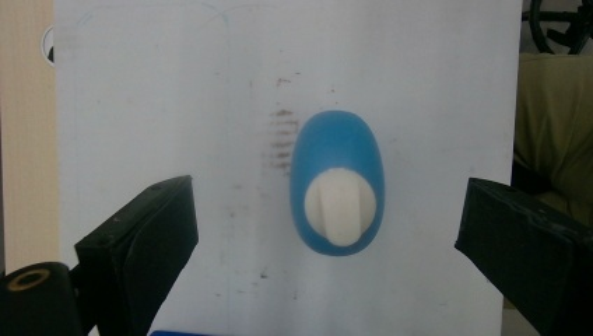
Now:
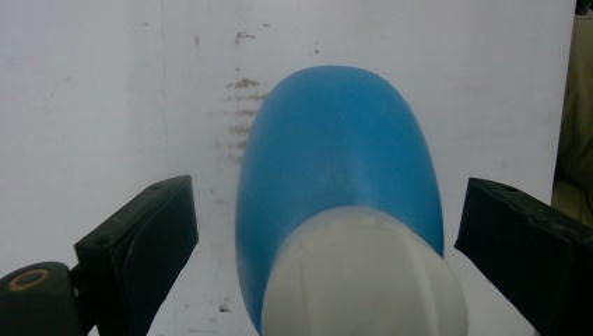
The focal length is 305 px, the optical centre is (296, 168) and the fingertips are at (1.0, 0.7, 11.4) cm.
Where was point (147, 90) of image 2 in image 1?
[216, 117]
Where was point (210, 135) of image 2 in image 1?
[257, 148]
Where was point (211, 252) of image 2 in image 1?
[256, 233]
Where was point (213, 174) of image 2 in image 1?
[259, 175]
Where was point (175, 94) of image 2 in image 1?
[235, 120]
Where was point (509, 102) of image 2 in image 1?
[473, 125]
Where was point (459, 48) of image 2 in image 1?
[433, 87]
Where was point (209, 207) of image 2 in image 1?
[255, 199]
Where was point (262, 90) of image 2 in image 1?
[294, 117]
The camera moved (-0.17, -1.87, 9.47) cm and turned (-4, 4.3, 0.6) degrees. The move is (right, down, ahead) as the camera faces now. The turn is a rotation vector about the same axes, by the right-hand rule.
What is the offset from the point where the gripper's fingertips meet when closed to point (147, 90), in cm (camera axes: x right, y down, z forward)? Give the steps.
Same point in image 1: (216, 117)
Lens distortion: small
Corrected for the turn = (216, 117) rotated by (4, -4.3, -0.6) degrees = (189, 94)
Parallax in x = 189 - 147 = 42 px
Pixels from centre = 189 - 296 = -107 px
Depth = (focal length * move right - pixels from centre * move ahead) / parallax = (305 * (-0.17) - (-107) * 9.47) / 42 = (-51.85 - (-1013.29)) / 42 = 961.44 / 42 = 22.9 cm
Right of the camera ≈ -11.3 cm
Down from the camera ≈ -5.9 cm
Offset = (right, down, depth) - fingertips = (-11.3, -5.9, 22.9) - (1.0, 0.7, 11.4) = (-12.3, -6.6, 11.5) cm
Between the fingers? no
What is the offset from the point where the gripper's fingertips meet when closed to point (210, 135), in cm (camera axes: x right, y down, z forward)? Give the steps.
Same point in image 1: (257, 148)
Lens distortion: small
Corrected for the turn = (257, 148) rotated by (4, -4.3, -0.6) degrees = (233, 127)
Parallax in x = 233 - 210 = 23 px
Pixels from centre = 233 - 296 = -63 px
Depth = (focal length * move right - pixels from centre * move ahead) / parallax = (305 * (-0.17) - (-63) * 9.47) / 23 = (-51.85 - (-596.61)) / 23 = 544.76 / 23 = 23.7 cm
Right of the camera = (x - centre x) * depth / focal length = (210 - 296) * 23.7 / 305 = -6.7 cm
Down from the camera = (y - centre y) * depth / focal length = (135 - 168) * 23.7 / 305 = -2.6 cm
Offset = (right, down, depth) - fingertips = (-6.7, -2.6, 23.7) - (1.0, 0.7, 11.4) = (-7.7, -3.3, 12.3) cm
Between the fingers? no
